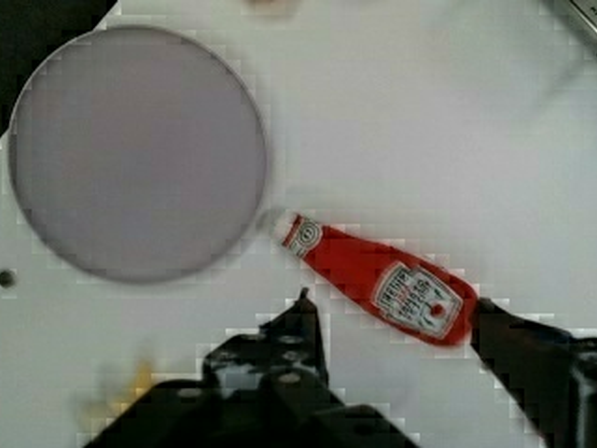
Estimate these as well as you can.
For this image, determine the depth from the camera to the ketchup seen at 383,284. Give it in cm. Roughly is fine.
That's 53cm.

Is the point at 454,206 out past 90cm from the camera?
No.

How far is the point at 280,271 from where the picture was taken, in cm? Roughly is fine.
56cm, roughly.

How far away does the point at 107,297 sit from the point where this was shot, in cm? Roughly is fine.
I'd estimate 55cm.

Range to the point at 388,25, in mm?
It's roughly 565mm from the lens.

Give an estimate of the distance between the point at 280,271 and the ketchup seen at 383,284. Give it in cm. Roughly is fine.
Around 10cm.

